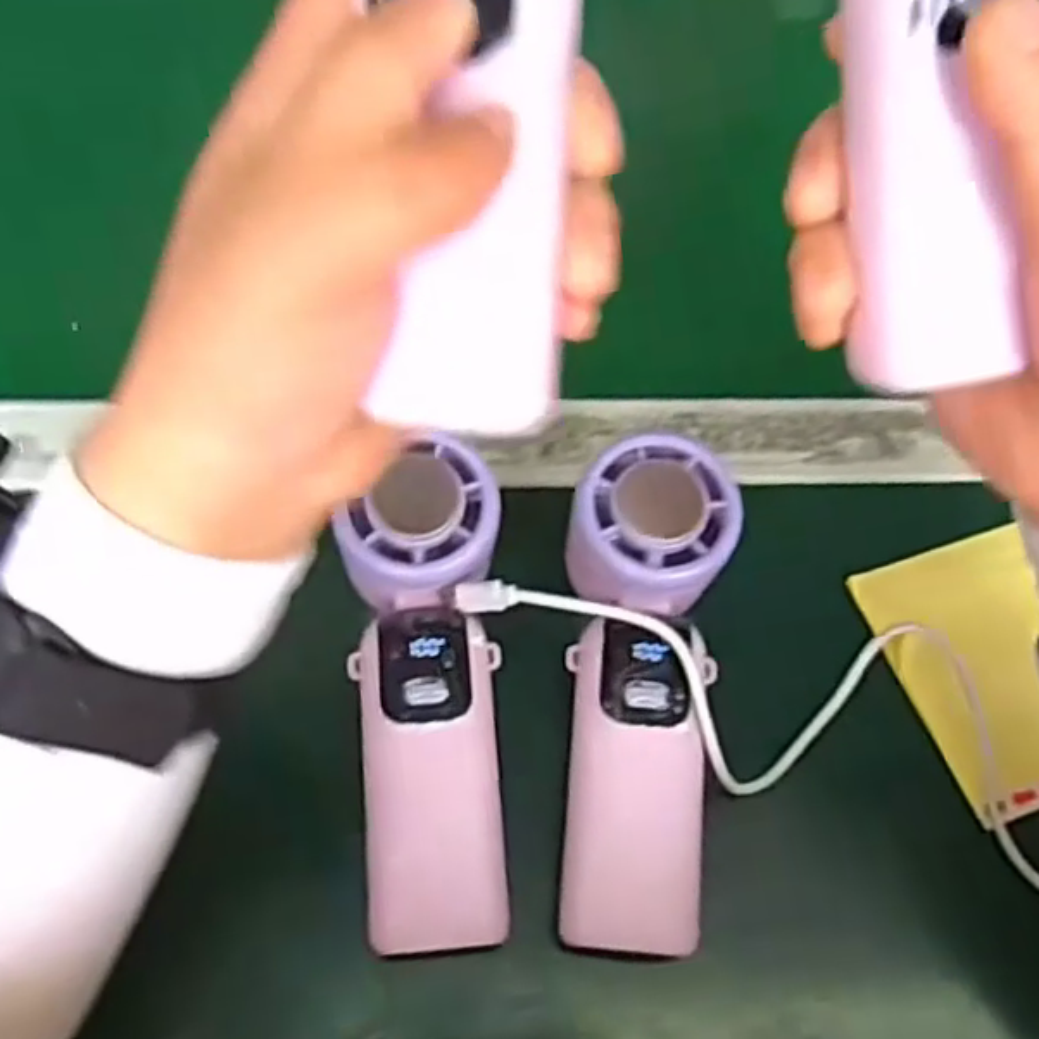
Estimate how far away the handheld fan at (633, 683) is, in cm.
34.7
